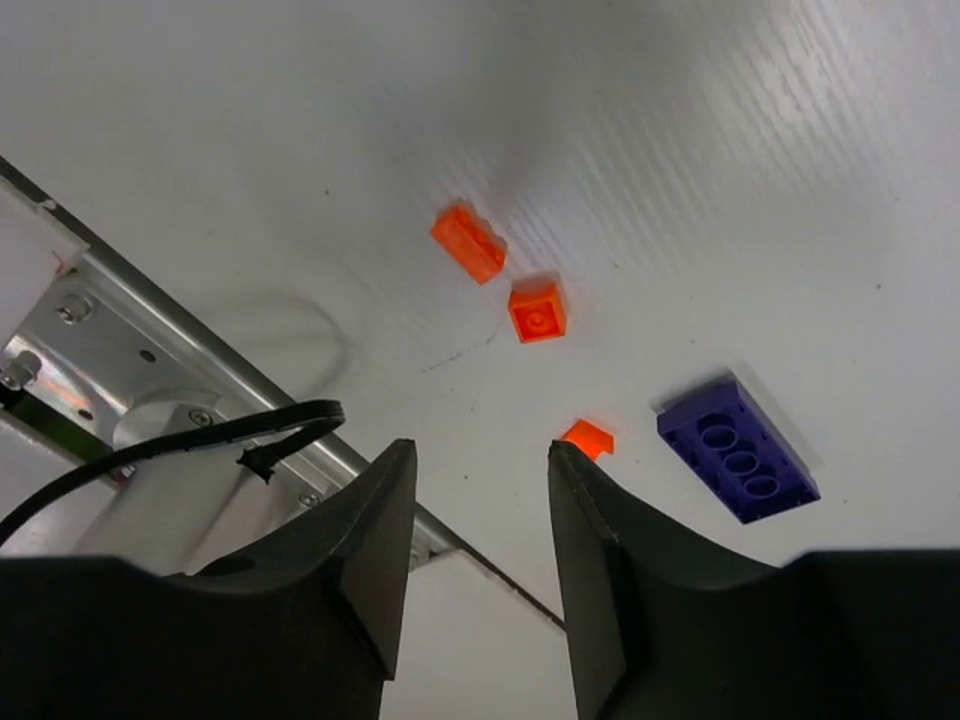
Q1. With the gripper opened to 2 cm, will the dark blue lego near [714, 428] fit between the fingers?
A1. Nope.

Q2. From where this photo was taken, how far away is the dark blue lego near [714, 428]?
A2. Looking through the camera, the dark blue lego near [714, 428] is about 20.9 cm away.

